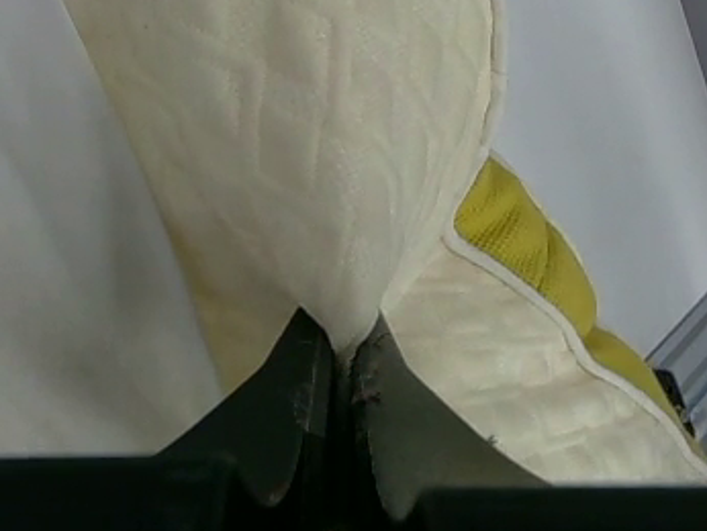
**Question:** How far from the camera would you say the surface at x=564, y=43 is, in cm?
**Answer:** Around 53.2 cm

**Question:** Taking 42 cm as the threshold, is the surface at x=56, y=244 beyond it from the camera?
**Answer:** No

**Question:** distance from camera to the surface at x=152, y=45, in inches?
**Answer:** Around 5.3 in

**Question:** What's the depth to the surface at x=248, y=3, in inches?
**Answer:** Around 5.1 in

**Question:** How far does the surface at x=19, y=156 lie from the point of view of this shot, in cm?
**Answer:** Around 25.2 cm

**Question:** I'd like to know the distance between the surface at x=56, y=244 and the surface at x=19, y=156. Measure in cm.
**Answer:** Around 3.1 cm

